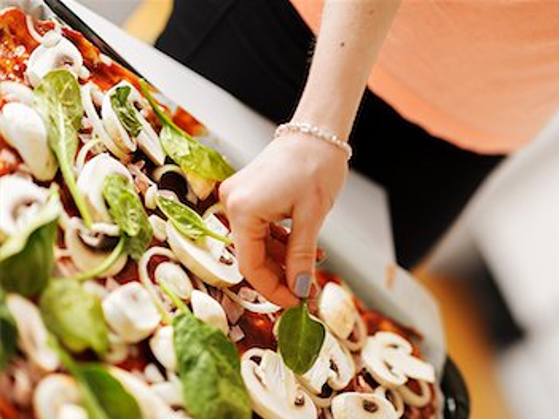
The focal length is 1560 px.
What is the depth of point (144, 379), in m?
1.179
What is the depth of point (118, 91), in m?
1.365
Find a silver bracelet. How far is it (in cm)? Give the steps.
Location: (314, 134)
Edges: (281, 125), (352, 150)
Size in pixels = √((352 − 281)² + (150 − 125)²) = 75 px
Physical size ≈ 5.8 cm
Distance = focal length × physical size ÷ size in pixels = 1560 × 5.8 ÷ 75 = 120.6 cm
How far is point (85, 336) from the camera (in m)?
1.127
